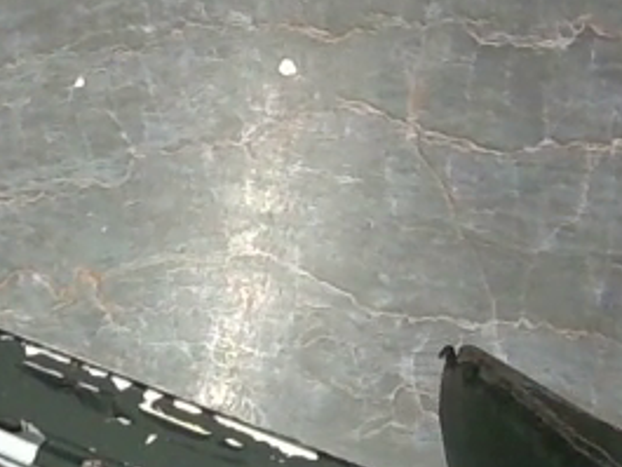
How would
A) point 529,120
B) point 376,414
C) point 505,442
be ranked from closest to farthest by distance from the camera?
point 505,442
point 529,120
point 376,414

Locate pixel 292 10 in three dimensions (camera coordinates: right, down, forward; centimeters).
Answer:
(-0.8, -8.9, 37.4)

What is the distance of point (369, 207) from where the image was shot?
1.214 feet

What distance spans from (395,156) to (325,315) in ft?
0.231

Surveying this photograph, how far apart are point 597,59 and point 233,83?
0.140 m

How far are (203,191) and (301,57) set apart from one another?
7.0cm

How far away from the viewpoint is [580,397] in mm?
352

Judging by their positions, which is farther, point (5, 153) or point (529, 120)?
point (5, 153)

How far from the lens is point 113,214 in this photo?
0.405 metres

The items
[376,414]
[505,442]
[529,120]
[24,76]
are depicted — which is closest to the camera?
[505,442]

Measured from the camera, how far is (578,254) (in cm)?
34.8

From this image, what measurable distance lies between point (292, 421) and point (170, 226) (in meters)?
0.099

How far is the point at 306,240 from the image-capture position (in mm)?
379

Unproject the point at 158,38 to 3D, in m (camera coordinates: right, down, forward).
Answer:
(-0.066, -0.083, 0.392)

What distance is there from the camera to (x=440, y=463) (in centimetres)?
36.9

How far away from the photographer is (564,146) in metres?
0.347

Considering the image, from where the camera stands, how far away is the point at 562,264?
35.0cm

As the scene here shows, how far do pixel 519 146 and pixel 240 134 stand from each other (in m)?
0.112

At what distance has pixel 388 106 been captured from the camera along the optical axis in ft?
1.197

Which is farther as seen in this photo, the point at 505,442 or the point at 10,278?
the point at 10,278

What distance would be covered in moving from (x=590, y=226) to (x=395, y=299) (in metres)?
0.077

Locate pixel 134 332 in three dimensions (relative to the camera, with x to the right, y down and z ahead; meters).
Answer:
(-0.080, 0.045, 0.407)
